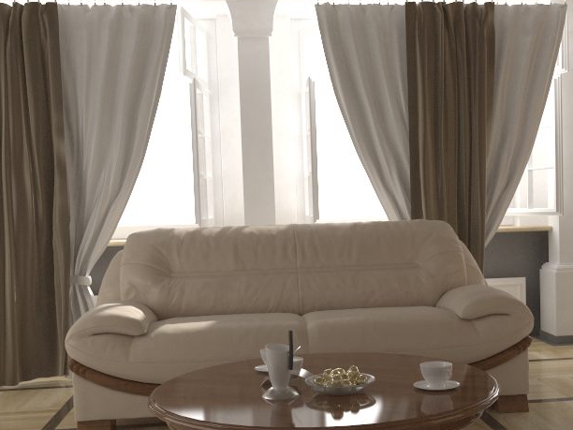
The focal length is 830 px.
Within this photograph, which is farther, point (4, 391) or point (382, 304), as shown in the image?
point (4, 391)

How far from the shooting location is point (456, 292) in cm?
406

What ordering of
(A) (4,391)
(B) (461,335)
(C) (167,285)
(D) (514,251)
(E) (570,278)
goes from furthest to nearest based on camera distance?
(D) (514,251) → (E) (570,278) → (A) (4,391) → (C) (167,285) → (B) (461,335)

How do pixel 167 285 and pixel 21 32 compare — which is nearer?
pixel 167 285

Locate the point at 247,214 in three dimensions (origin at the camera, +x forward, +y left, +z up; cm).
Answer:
(541, 25, 0)

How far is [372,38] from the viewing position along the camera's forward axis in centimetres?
509

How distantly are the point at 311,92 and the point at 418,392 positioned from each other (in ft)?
9.77

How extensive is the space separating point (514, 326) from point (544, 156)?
2486 millimetres

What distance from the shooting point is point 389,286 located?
4222mm

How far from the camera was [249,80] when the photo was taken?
17.7 ft

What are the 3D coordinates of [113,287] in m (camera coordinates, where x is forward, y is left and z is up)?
(4.31, 0.88, -0.37)

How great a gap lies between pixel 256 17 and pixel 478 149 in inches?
64.7

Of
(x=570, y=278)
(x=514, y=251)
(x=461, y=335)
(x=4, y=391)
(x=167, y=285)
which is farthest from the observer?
(x=514, y=251)

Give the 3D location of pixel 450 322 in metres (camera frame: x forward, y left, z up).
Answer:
(3.75, -0.76, -0.49)

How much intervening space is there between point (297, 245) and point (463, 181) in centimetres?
132

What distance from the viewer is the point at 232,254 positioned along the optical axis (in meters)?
4.29

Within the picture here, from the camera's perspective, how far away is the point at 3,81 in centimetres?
489

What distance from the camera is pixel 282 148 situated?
19.0 ft

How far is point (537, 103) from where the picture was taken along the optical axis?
5.13 meters

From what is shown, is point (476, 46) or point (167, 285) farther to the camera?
point (476, 46)

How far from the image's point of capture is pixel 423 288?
4.23 m

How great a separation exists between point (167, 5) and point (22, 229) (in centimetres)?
155

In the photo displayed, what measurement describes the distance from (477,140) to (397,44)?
0.77 metres
